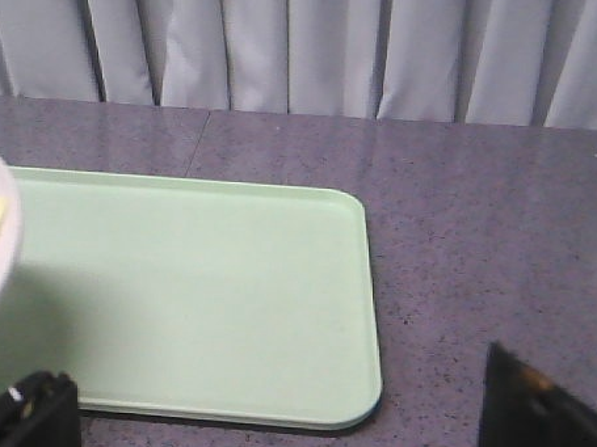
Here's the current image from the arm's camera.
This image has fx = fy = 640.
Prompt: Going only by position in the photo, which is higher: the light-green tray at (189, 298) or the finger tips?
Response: The light-green tray at (189, 298).

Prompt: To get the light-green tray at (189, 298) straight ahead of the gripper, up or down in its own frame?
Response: down

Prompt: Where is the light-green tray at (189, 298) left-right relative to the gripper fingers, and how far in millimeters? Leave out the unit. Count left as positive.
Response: +56

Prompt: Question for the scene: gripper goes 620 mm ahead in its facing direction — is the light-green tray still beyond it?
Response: No.

